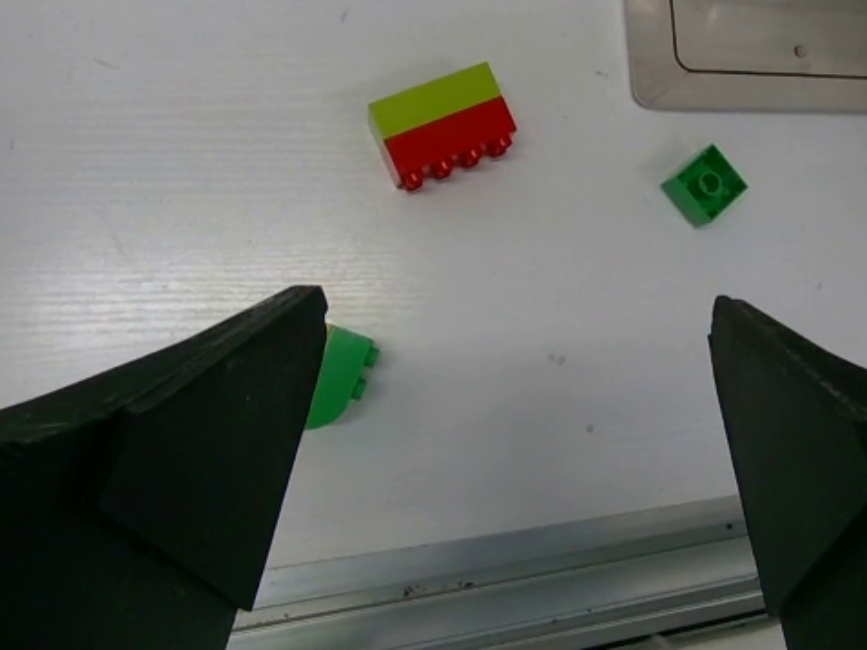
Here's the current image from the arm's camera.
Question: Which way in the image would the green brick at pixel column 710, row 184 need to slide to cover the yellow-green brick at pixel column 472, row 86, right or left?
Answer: Left.

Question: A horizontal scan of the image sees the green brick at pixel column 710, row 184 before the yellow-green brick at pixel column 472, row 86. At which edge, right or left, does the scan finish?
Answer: Left.

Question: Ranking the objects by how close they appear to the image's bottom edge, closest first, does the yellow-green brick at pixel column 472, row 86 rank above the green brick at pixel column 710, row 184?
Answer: No.

